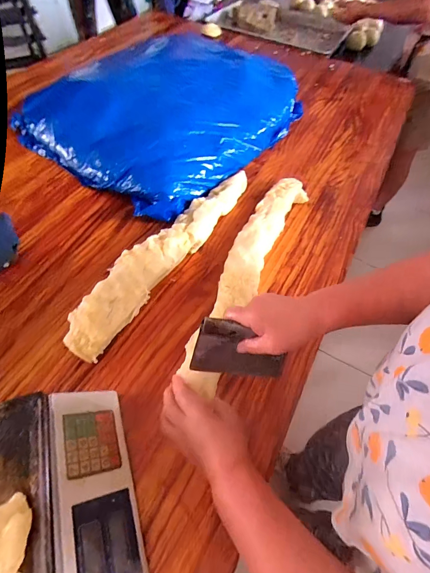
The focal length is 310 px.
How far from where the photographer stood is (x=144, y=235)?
63.4cm

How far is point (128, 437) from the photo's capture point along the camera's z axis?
0.45 meters

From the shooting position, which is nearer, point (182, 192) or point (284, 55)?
point (182, 192)

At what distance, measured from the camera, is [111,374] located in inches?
19.77

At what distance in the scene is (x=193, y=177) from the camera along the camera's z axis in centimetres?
70.4

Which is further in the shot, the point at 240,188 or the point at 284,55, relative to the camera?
the point at 284,55

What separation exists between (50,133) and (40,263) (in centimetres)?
39.4

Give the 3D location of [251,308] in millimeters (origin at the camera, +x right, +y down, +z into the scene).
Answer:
(46, 27, 383)

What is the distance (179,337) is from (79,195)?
1.406 feet

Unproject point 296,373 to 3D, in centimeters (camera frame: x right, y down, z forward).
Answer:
(13.3, 14.1, 49.6)

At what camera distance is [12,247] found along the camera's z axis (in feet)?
2.09

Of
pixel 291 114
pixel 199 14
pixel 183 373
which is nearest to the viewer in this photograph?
pixel 183 373

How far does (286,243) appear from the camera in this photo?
0.68 m

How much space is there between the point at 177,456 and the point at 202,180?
0.57m

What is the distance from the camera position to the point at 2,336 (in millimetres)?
532

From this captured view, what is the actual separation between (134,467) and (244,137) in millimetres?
756

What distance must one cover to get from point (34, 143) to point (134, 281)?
0.58 m

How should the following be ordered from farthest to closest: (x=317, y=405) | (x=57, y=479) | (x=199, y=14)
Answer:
(x=199, y=14) → (x=317, y=405) → (x=57, y=479)

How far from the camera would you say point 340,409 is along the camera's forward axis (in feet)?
3.95

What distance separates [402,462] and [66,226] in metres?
0.69

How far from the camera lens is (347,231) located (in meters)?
0.70

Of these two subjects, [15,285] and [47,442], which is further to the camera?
[15,285]

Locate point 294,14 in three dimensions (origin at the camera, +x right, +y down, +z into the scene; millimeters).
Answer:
(334, -1137, 1265)
